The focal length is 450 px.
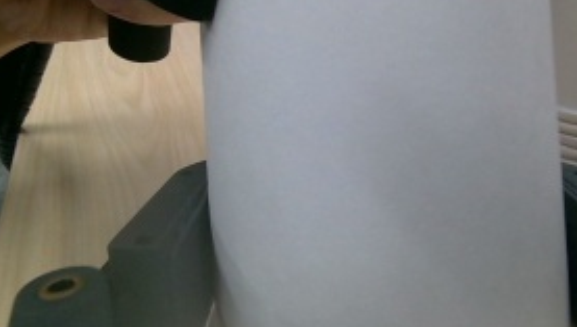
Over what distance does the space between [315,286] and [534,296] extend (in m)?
0.033

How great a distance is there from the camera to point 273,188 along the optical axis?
64 millimetres

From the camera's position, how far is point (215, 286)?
0.081 m

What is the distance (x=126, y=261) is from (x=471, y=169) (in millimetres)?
49

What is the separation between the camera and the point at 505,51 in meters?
0.058

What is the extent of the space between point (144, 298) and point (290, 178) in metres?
0.027

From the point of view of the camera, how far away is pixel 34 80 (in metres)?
0.296

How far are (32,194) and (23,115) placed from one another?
0.293ft

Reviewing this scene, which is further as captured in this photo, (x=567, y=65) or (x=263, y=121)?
(x=567, y=65)

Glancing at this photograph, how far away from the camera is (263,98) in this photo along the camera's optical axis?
62 millimetres

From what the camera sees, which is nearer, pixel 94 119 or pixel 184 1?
pixel 184 1

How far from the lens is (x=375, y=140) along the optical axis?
57mm

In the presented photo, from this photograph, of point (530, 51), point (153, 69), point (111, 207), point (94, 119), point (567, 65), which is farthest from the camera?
point (153, 69)

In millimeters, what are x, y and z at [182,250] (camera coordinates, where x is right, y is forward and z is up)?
(-15, 69, -13)

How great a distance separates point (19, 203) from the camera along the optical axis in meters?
0.244

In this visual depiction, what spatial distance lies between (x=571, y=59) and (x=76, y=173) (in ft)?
0.795

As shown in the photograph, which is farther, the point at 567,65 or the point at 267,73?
the point at 567,65

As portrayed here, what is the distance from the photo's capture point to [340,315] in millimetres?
63

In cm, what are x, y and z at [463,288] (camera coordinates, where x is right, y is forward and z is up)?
(2.4, 6.1, -1.7)

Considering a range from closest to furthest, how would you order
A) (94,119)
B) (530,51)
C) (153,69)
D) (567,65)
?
1. (530,51)
2. (567,65)
3. (94,119)
4. (153,69)

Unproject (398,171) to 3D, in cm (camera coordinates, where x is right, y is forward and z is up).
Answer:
(1.4, 5.8, -0.1)

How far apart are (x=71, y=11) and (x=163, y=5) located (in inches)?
5.58

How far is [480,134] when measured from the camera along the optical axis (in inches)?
2.29
